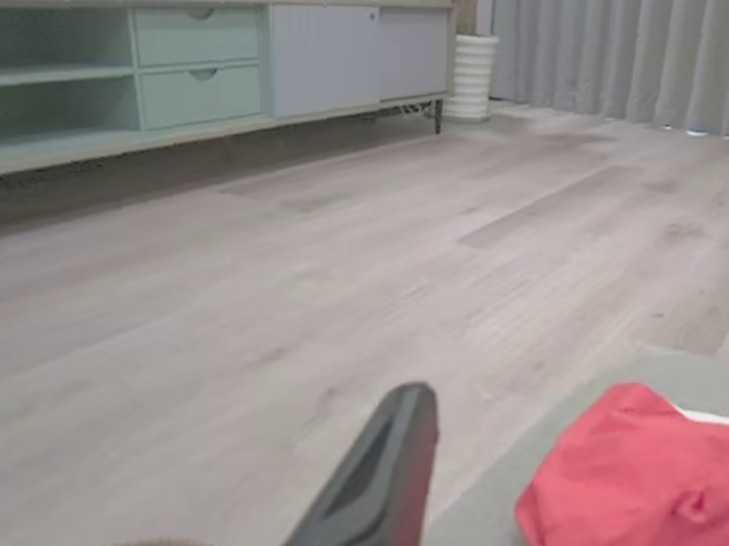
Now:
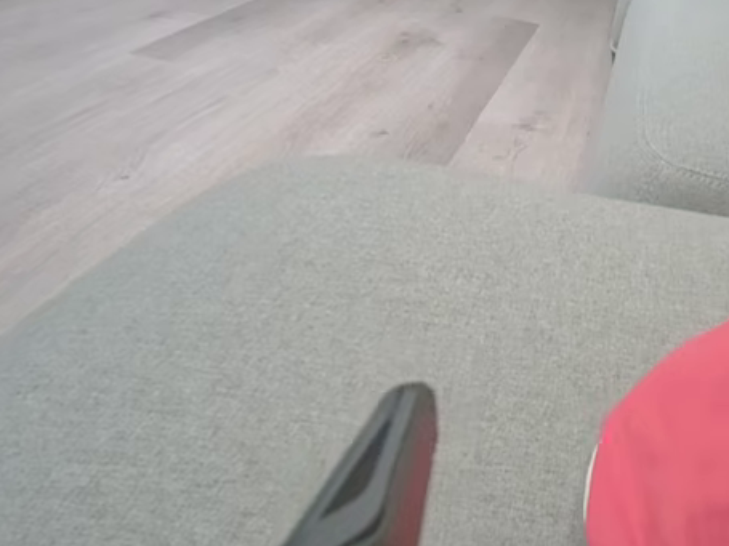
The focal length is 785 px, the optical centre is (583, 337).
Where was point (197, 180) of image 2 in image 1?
[507, 352]
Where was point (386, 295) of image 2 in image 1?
out of view
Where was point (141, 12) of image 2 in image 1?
[459, 206]
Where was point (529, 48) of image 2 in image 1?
out of view
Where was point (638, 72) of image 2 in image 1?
out of view
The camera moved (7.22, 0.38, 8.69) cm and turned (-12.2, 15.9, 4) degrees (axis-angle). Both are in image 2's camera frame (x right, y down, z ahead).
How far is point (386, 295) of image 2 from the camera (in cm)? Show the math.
Match in image 1: out of view, so can't triangulate
Depth ~ 34.3 cm
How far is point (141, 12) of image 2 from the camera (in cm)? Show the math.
Match in image 1: (459, 206)
Lens distortion: too large to triangulate
Depth ~ 181.5 cm
